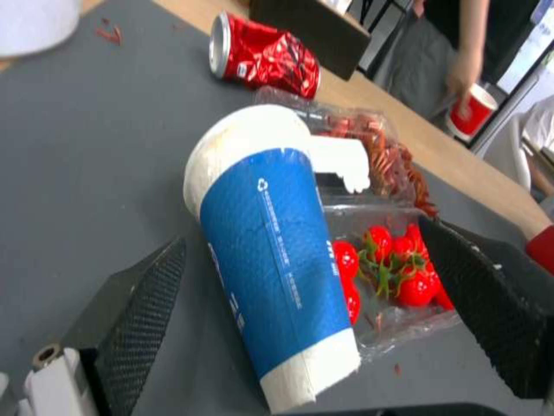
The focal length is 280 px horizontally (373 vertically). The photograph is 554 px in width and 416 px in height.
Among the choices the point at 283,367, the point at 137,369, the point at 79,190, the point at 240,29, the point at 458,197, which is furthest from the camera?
the point at 458,197

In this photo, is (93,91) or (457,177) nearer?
(93,91)

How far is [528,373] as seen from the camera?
0.069 m

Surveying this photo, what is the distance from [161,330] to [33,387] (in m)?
0.041

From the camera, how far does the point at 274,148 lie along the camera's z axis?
155 mm

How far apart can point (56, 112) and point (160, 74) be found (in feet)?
0.358

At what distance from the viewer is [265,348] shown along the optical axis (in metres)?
0.135

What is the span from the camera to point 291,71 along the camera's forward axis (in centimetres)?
35.0

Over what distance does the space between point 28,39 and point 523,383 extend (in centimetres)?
31.8

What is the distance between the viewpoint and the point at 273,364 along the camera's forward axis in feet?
0.433

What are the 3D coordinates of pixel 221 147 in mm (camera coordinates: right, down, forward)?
(-30, -26, 153)

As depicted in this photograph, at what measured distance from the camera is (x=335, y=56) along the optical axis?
1.822ft

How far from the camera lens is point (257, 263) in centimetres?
13.9

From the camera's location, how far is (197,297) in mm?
180

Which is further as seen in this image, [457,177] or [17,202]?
[457,177]

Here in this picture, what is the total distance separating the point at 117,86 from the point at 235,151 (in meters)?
0.172

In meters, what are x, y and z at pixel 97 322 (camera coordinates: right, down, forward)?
(-0.047, 0.022, 0.073)

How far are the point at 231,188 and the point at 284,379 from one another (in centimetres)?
7.5

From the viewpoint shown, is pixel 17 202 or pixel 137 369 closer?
pixel 137 369

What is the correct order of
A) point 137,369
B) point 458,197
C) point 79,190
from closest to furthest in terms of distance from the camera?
point 137,369 < point 79,190 < point 458,197

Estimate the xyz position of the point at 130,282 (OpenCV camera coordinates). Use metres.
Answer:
(-0.044, 0.016, 0.084)

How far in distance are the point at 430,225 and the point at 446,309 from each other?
0.185m

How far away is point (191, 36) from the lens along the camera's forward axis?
1.227ft
